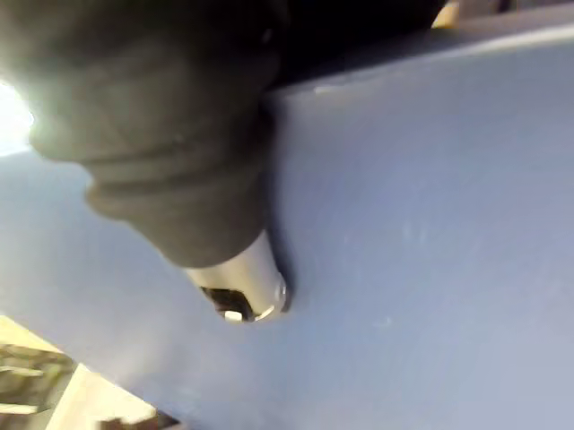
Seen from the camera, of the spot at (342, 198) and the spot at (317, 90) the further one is the spot at (342, 198).
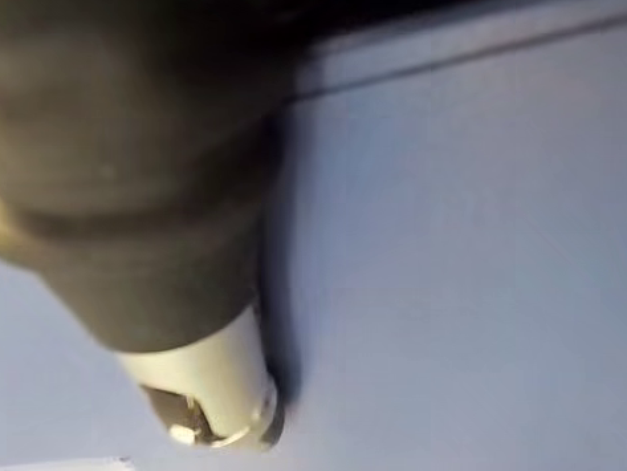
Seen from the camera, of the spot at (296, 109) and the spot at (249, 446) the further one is the spot at (249, 446).
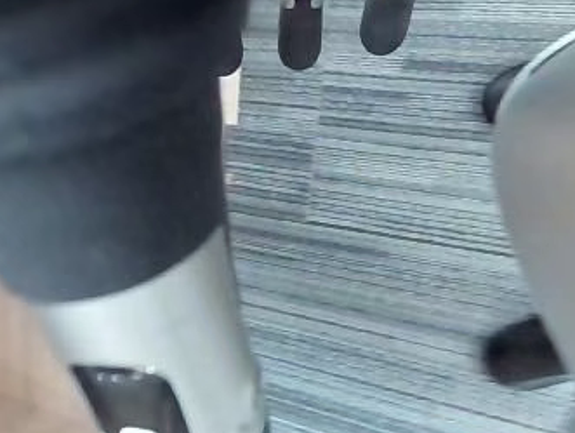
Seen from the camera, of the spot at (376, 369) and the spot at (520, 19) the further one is the spot at (376, 369).
